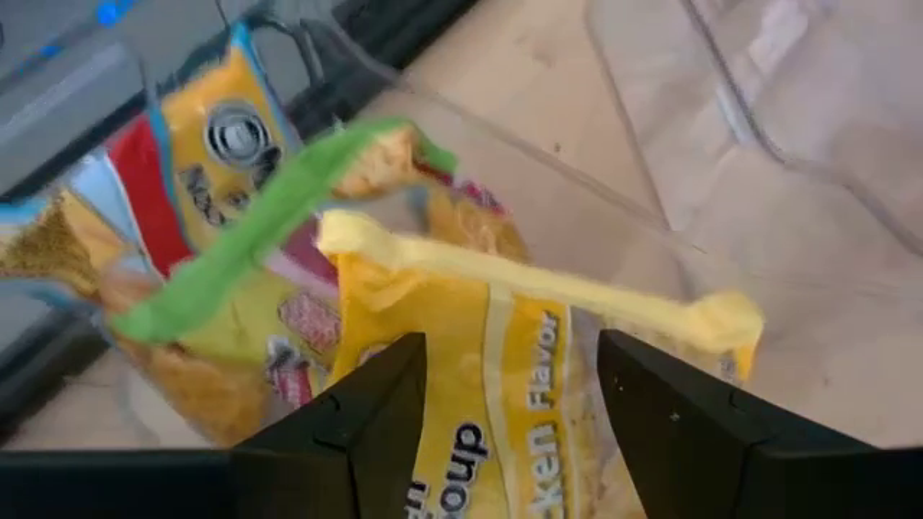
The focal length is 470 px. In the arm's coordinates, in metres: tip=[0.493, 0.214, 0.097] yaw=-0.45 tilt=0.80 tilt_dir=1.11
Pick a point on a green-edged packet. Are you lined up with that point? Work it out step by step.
Green-edged packet: at (247, 260)
Where the gripper would land, going straight down: (508, 345)
Offset right in the image ≈ -0.068 m
Offset up in the image ≈ 0.024 m
Image right, in the arm's axes = (cos(yaw), sin(yaw)) = (cos(-0.45), sin(-0.45)) = (0.900, -0.435)
Image up, in the arm's axes = (-sin(yaw), cos(yaw)) = (0.435, 0.900)
Move = offset right × image right + offset up × image up = -0.068 × (0.900, -0.435) + 0.024 × (0.435, 0.900) = (-0.051, 0.051) m
Goal = tip + move = (0.493, 0.214) + (-0.051, 0.051) = (0.442, 0.265) m
Length of the move = √((-0.051)² + 0.051²) = 0.072 m
Lined up (within 0.02 m)? 0.072 ≥ 0.02, so no
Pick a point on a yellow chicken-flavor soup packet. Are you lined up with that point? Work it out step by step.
Yellow chicken-flavor soup packet: at (476, 346)
Where the gripper would land, going straight down: (508, 345)
Offset right in the image ≈ -0.009 m
Offset up in the image ≈ -0.001 m
Image right, in the arm's axes = (cos(yaw), sin(yaw)) = (cos(-0.45), sin(-0.45)) = (0.900, -0.435)
Image up, in the arm's axes = (-sin(yaw), cos(yaw)) = (0.435, 0.900)
Move = offset right × image right + offset up × image up = -0.009 × (0.900, -0.435) + (-0.001) × (0.435, 0.900) = (-0.009, 0.003) m
Goal = tip + move = (0.493, 0.214) + (-0.009, 0.003) = (0.484, 0.217) m
Length of the move = √((-0.009)² + 0.003²) = 0.009 m
Lined up (within 0.02 m)? 0.009 < 0.02, so yes
